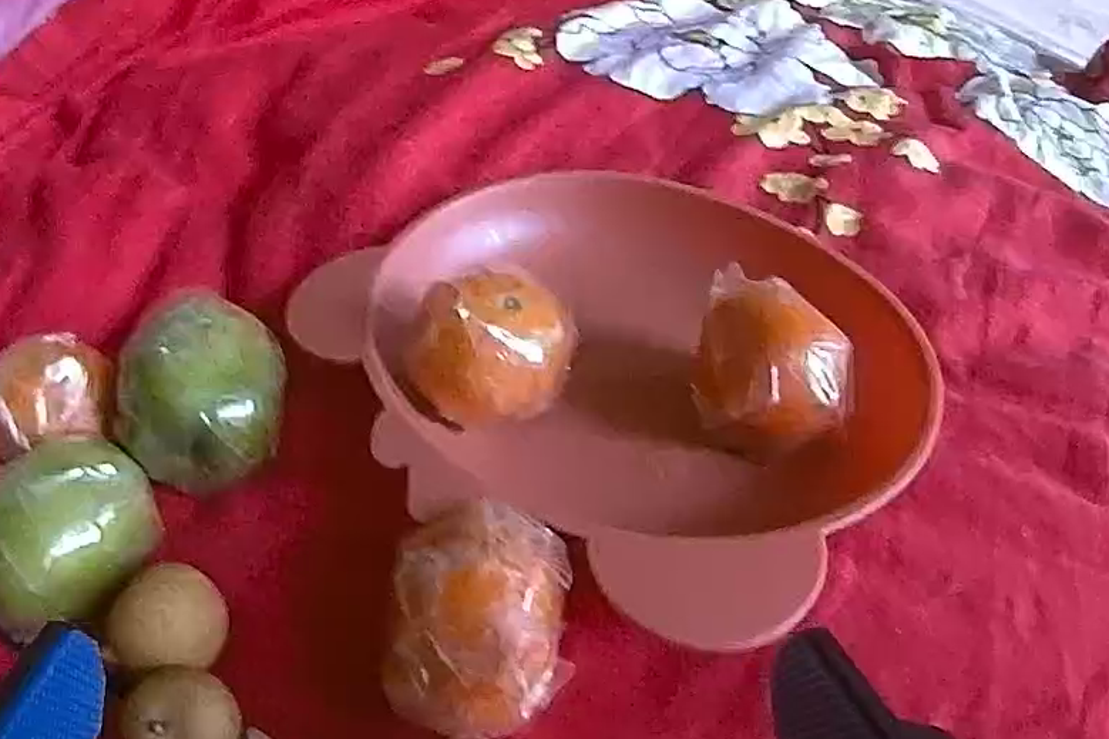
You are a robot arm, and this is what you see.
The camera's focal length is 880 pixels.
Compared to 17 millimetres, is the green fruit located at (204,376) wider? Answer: yes
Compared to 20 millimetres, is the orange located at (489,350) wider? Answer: yes
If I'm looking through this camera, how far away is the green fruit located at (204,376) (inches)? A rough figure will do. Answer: 8 inches
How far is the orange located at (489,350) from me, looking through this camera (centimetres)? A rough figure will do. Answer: 21 centimetres
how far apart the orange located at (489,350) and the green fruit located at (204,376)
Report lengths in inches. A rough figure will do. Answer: 3 inches
